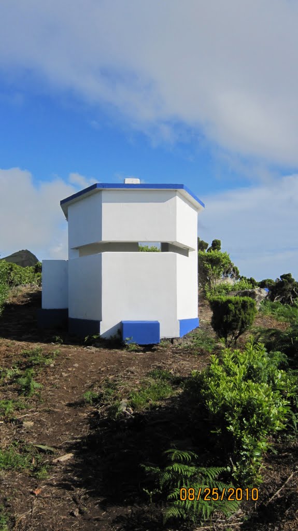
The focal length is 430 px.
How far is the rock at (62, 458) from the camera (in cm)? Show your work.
Endpoints: (53, 462), (73, 454)
Actual size ~ 25.5 cm
Size in the image = sqrt((73 - 53)**2 + (462 - 454)**2) = 22 px
Depth = focal length * actual size / size in the image = 430 * 25.5 / 22 = 498.4 cm
